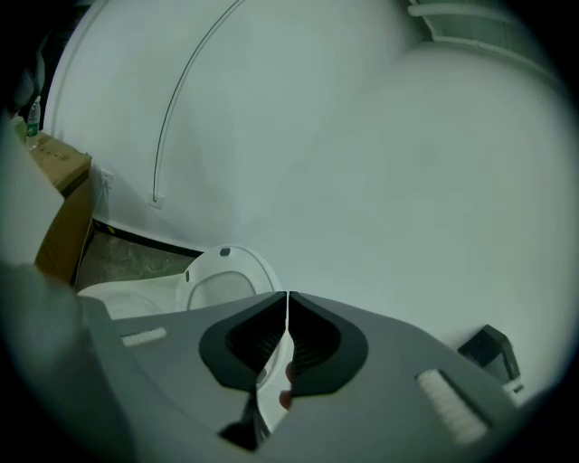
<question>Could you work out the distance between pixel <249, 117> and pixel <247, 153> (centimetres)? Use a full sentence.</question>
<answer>The distance from pixel <249, 117> to pixel <247, 153> is 17.3 centimeters.</answer>
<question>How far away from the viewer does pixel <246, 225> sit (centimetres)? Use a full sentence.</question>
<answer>From the viewpoint of this photo, pixel <246, 225> is 88.8 centimeters away.</answer>
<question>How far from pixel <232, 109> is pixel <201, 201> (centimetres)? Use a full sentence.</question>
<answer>The straight-line distance between pixel <201, 201> and pixel <232, 109> is 50.0 centimeters.</answer>
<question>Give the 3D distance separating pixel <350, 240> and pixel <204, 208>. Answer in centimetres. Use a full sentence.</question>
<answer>In the real scene, pixel <350, 240> and pixel <204, 208> are separated by 78.5 centimeters, point to point.</answer>
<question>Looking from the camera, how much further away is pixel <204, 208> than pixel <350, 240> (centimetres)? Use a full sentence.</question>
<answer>Pixel <204, 208> is farther from the camera than pixel <350, 240> by 32.6 centimeters.</answer>
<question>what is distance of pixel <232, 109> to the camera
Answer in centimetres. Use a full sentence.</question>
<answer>Pixel <232, 109> has a depth from the camera of 45.4 centimeters.</answer>
